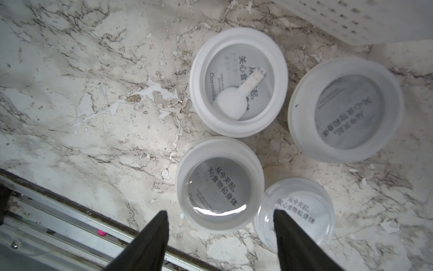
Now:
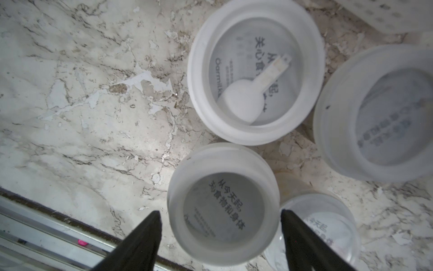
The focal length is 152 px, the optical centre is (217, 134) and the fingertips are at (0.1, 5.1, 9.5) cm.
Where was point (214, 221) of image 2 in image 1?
[212, 198]
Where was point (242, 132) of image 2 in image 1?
[231, 126]
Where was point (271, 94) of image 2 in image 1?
[252, 98]
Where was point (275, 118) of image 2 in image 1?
[255, 115]
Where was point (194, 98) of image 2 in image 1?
[194, 102]
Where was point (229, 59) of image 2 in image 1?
[220, 73]
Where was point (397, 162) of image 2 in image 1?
[354, 146]
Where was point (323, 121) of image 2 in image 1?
[294, 116]
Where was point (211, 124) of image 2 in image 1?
[208, 121]
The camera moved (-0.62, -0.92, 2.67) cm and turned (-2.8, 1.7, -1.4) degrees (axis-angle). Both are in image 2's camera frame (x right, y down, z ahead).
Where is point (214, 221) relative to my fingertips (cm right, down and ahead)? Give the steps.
In image 1: (212, 198)
Lens distortion: small
Corrected for the turn = (212, 198) rotated by (2.8, -1.7, 1.4) degrees = (206, 189)
Shift in y = 189 - 221 = -32 px
Pixels from centre = 189 - 134 = 55 px
Depth = (focal length * move down - pixels from centre * move ahead) / shift = (152 * (-0.92) - 55 * 2.67) / (-32) = (-139.84 - 146.85) / (-32) = -286.69 / (-32) = 9.0 cm
Right of the camera ~ -0.2 cm
Down from the camera ~ 4.8 cm
Offset = (right, down, depth) - fingertips = (-0.2, 4.8, 9.0) - (0.1, 5.1, 9.5) = (-0.3, -0.3, -0.5) cm
Is that point where the fingertips would close? yes
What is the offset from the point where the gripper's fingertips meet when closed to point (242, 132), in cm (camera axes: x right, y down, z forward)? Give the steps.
In image 1: (231, 126)
Lens distortion: small
Corrected for the turn = (231, 126) rotated by (2.8, -1.7, 1.4) degrees = (227, 119)
Shift in x = 227 - 242 = -15 px
Pixels from centre = 227 - 217 = 10 px
Depth = (focal length * move right - pixels from centre * move ahead) / shift = (152 * (-0.62) - 10 * 2.67) / (-15) = (-94.24 - 26.7) / (-15) = -120.94 / (-15) = 8.1 cm
Right of the camera = (x - centre x) * depth / focal length = (242 - 217) * 8.1 / 152 = 1.3 cm
Down from the camera = (y - centre y) * depth / focal length = (132 - 134) * 8.1 / 152 = -0.1 cm
Offset = (right, down, depth) - fingertips = (1.3, -0.1, 8.1) - (0.1, 5.1, 9.5) = (1.2, -5.2, -1.4) cm
Is that point where the fingertips would close? no
